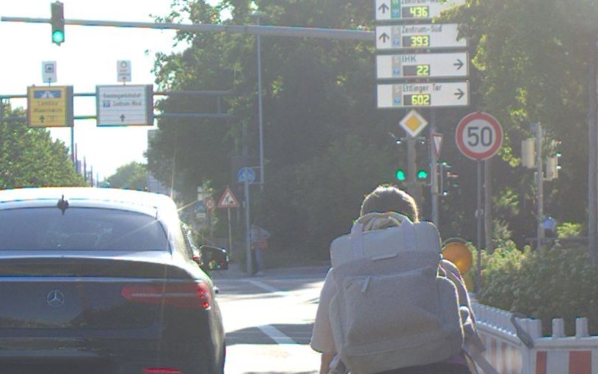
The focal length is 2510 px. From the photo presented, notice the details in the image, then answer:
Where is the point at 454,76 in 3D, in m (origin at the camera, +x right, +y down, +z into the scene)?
(3.01, -2.12, 49.05)

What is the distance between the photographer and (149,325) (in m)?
14.1

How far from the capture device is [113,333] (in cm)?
1421

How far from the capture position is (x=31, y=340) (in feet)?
46.9

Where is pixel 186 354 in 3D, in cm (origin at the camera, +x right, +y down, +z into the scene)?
(-64, 95, 1430)

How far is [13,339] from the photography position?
1415 cm

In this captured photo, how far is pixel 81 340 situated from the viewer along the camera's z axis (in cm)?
1421

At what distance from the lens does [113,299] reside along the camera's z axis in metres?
14.3

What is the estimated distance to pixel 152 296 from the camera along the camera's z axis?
1431 cm

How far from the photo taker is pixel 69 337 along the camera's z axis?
14.2 metres

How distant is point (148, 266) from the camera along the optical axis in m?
14.5

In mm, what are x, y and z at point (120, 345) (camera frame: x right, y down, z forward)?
(-1010, 894, 14238)
